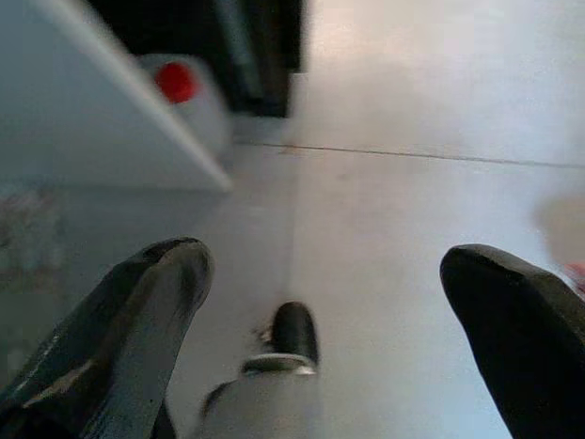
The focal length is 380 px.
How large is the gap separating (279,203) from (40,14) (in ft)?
1.546

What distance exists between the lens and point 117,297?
6.7cm

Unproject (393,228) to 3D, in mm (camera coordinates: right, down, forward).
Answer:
(166, 15, 622)

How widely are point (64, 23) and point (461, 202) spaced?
1.944 feet

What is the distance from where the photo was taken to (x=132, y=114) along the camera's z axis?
29.5 centimetres

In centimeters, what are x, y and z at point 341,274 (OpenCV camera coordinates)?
(8.0, 8.9, 61.6)

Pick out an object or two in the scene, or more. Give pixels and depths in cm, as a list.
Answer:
- floor (416, 210): 62.6 cm

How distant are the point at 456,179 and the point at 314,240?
25.9cm

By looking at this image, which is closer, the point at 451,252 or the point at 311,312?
the point at 451,252

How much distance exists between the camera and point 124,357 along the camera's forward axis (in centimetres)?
6.0

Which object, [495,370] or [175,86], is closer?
[495,370]

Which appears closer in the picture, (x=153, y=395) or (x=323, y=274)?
(x=153, y=395)

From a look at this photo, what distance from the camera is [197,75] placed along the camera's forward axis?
44.9cm

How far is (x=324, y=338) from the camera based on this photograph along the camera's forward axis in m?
0.604

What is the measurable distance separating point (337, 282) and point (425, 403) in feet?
0.742

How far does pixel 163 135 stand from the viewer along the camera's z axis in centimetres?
34.5

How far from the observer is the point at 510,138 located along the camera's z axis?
0.638 m

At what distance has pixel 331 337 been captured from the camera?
605mm
